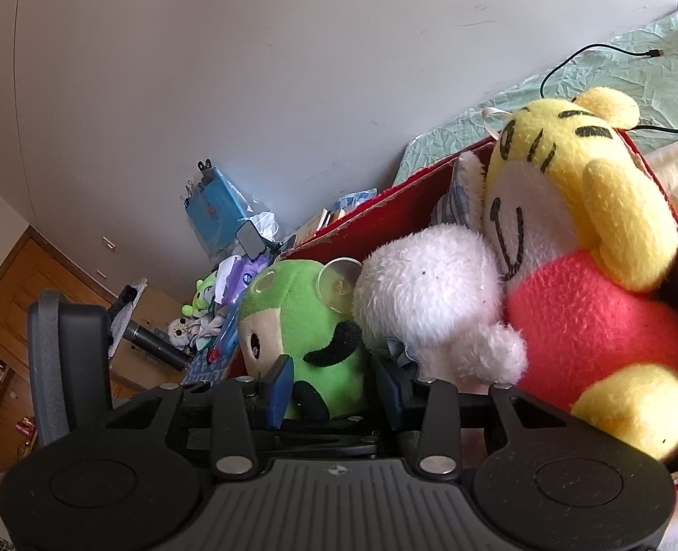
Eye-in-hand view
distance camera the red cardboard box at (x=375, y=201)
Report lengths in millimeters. It's about 244 mm away.
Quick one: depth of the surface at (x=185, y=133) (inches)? Around 30.3 in.
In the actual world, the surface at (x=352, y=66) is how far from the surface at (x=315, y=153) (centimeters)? Looks like 22.2 cm.
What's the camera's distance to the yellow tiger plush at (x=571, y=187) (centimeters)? The yellow tiger plush at (x=571, y=187) sits about 9.7 cm away.
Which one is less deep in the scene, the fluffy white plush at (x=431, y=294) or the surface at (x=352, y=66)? The fluffy white plush at (x=431, y=294) is the nearer one.
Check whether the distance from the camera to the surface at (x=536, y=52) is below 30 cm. no
